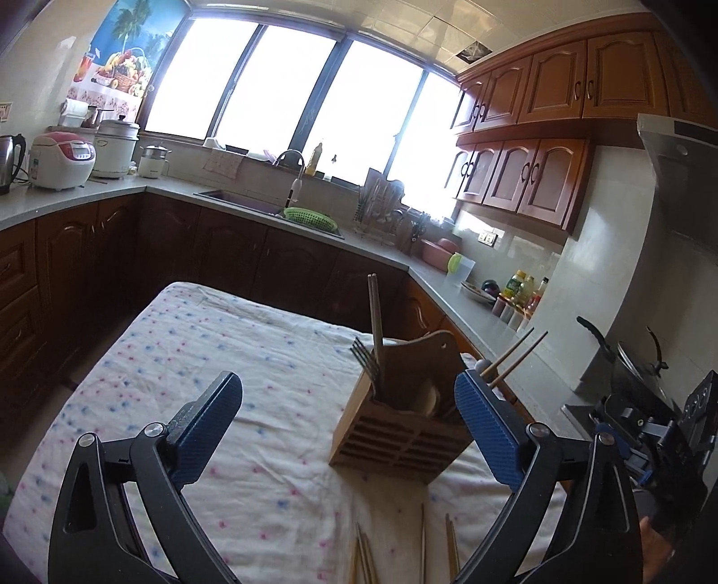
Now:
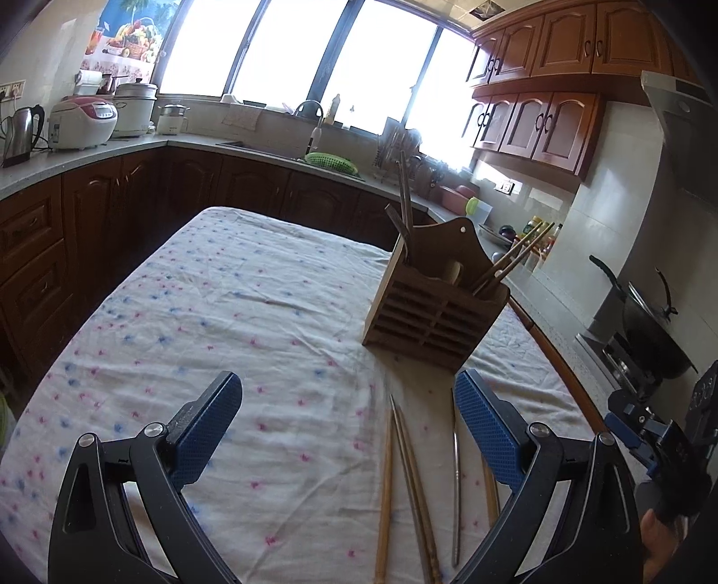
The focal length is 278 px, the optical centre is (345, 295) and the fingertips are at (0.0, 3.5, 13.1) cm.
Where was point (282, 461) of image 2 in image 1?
out of view
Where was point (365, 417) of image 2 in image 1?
[329, 548]
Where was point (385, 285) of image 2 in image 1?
[354, 414]
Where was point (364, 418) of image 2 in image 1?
[328, 549]
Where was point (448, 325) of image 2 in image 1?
[420, 450]
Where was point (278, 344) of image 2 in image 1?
[239, 473]
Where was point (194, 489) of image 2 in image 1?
out of view
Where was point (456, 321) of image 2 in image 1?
[429, 446]
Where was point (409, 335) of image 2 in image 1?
[379, 458]
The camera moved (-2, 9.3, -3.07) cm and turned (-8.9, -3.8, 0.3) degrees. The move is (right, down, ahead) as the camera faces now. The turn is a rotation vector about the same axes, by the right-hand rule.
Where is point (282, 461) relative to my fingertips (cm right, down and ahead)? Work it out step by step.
In image 1: out of view, so can't triangulate
Depth by eye ≈ 18.4 cm
Right of the camera ≈ -4.9 cm
Down from the camera ≈ 12.9 cm
From the fingertips = (right, down, depth) − fingertips = (-4.9, 12.9, 18.4) − (0.0, 3.5, 13.1) = (-4.9, 9.4, 5.3) cm
Between the fingers? no
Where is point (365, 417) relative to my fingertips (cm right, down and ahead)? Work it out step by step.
In image 1: (329, 548)
Lens distortion: too large to triangulate
Depth by eye ≈ 24.9 cm
Right of the camera ≈ 1.9 cm
Down from the camera ≈ 11.8 cm
From the fingertips = (right, down, depth) − fingertips = (1.9, 11.8, 24.9) − (0.0, 3.5, 13.1) = (1.9, 8.3, 11.8) cm
Between the fingers? no
